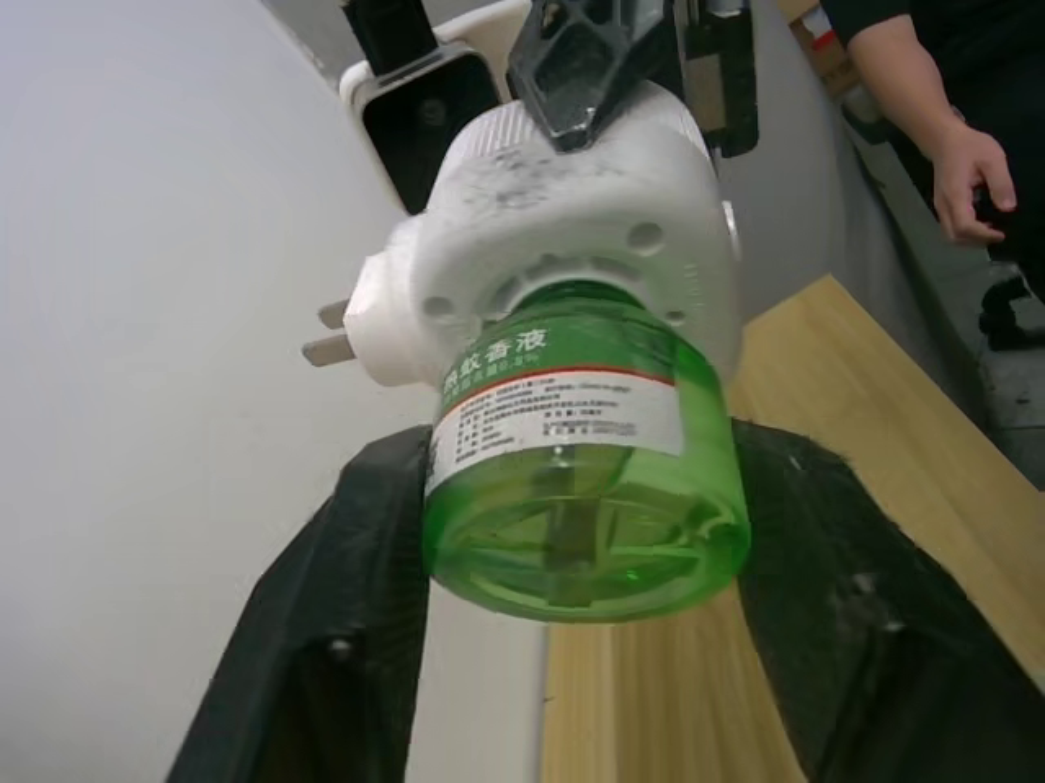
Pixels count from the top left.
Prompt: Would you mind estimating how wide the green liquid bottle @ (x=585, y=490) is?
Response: 0.04 m

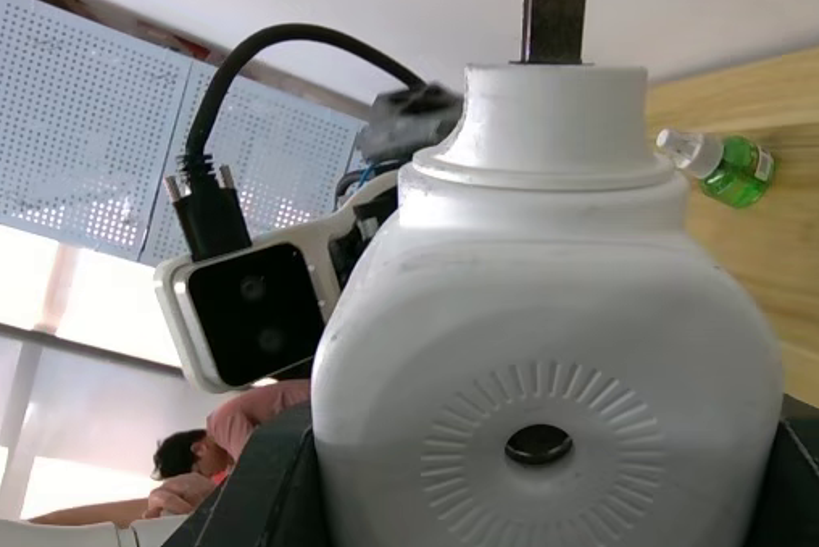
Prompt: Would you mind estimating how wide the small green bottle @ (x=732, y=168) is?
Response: 0.03 m

